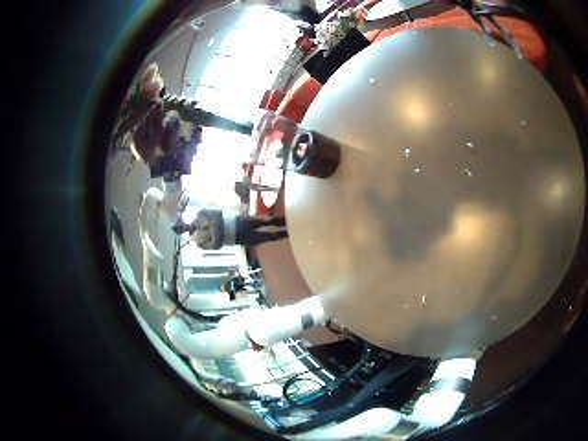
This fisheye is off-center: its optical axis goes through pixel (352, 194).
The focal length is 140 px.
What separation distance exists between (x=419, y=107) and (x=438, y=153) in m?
0.103

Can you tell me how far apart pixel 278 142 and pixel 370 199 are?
22.4 cm

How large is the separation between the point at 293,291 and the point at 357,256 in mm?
2670

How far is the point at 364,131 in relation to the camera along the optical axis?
12.16 inches

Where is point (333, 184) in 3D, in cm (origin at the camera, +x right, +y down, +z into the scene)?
(-5.2, -2.5, 36.1)

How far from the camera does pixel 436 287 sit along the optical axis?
17.8 cm

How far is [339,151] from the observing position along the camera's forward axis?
353 millimetres

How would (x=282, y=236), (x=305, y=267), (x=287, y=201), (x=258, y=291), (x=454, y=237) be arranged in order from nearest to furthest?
(x=454, y=237) < (x=305, y=267) < (x=287, y=201) < (x=282, y=236) < (x=258, y=291)

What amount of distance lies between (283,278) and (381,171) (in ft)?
10.075

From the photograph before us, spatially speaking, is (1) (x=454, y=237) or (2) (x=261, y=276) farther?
(2) (x=261, y=276)

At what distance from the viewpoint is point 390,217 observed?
0.250m

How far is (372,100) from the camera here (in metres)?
0.302

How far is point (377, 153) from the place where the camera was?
28.1cm

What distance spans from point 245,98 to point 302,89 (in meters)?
3.978

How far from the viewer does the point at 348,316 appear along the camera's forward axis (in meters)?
0.288

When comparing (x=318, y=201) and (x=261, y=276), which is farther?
(x=261, y=276)

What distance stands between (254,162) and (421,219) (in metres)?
0.345

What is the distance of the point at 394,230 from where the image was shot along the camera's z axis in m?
0.242

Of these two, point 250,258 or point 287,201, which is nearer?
point 287,201

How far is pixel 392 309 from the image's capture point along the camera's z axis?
22.0cm

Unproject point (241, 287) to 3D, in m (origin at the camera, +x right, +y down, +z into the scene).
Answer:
(-3.622, 3.032, 3.083)

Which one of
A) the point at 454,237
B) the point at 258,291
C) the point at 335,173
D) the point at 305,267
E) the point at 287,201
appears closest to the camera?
the point at 454,237

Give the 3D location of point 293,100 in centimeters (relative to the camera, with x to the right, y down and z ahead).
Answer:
(-61.3, -96.0, 116.3)
